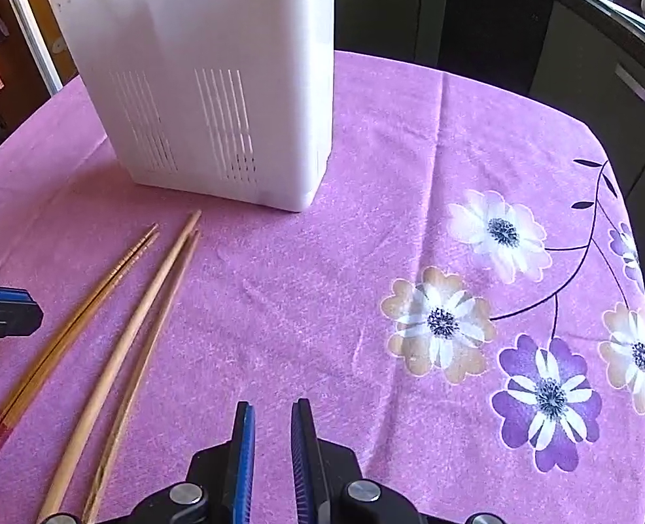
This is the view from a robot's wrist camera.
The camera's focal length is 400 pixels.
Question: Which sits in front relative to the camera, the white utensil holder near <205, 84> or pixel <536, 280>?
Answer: the white utensil holder near <205, 84>

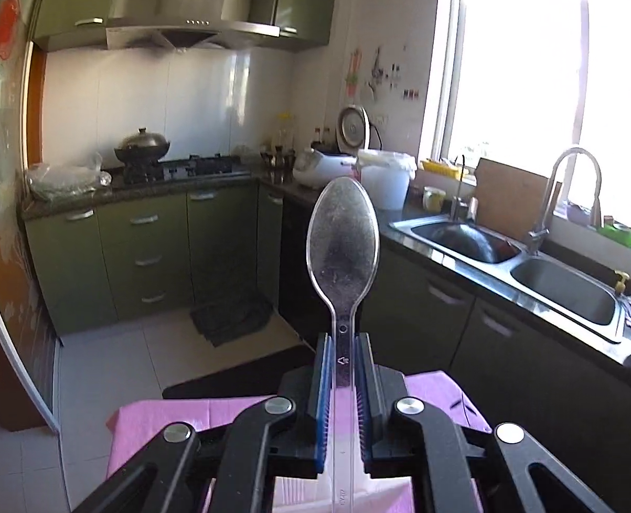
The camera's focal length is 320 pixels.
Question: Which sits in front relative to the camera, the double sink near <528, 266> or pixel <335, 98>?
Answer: the double sink near <528, 266>

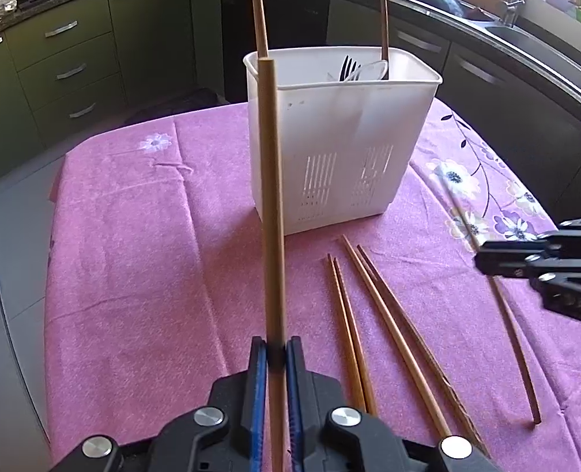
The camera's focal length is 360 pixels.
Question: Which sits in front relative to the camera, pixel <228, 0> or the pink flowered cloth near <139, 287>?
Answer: the pink flowered cloth near <139, 287>

